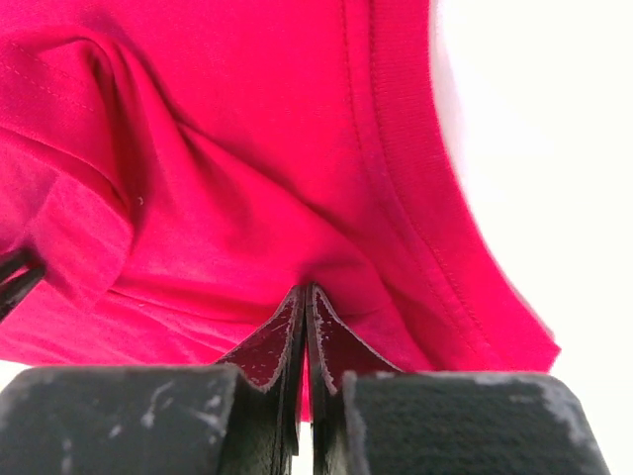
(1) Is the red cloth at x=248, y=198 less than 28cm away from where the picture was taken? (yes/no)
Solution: yes
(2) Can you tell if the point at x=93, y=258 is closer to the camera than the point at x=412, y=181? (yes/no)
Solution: no
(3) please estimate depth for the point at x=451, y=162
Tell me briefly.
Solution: The camera is separated from the point at x=451, y=162 by 11.0cm.
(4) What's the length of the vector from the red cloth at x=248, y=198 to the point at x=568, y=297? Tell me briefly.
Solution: Taking depth into account, the red cloth at x=248, y=198 and the point at x=568, y=297 are 10.8cm apart.
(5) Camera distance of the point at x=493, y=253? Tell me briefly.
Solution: The camera is separated from the point at x=493, y=253 by 11.9cm.
